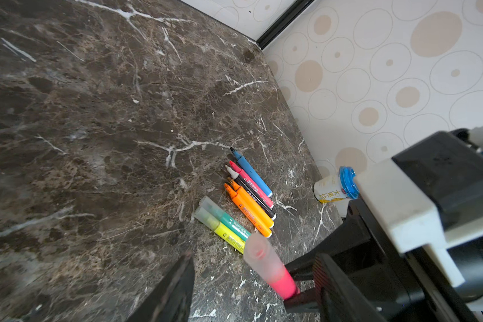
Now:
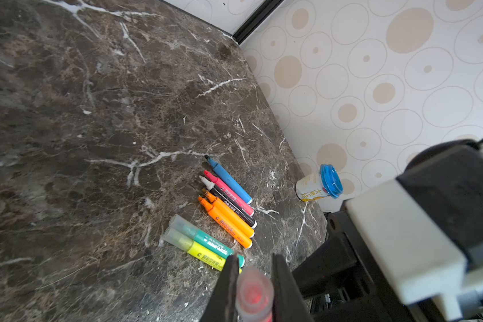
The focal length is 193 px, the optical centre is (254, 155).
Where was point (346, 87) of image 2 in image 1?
[368, 91]
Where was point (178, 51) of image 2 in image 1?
[209, 54]
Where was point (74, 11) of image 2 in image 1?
[127, 17]
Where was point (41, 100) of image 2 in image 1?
[102, 89]
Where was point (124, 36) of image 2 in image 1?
[165, 39]
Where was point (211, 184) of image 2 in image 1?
[236, 173]
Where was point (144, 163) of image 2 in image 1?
[179, 148]
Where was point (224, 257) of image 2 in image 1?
[245, 240]
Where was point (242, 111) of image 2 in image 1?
[263, 111]
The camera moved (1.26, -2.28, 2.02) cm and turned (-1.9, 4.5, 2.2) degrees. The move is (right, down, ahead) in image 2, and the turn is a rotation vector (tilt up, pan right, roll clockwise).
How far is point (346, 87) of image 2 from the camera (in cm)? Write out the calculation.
Same point in image 1: (368, 91)
Lens distortion: small
Without the rotation = (368, 91) rotated by (1.9, -4.5, -2.2) degrees = (347, 83)
Parallax in y = 83 − 87 = -4 px, too small to triangulate
Estimated depth ≈ 63.3 cm
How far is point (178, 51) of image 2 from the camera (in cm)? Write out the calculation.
Same point in image 1: (209, 54)
Lens distortion: small, but non-square pixels can throw off triangulation
Estimated depth ≈ 40.3 cm
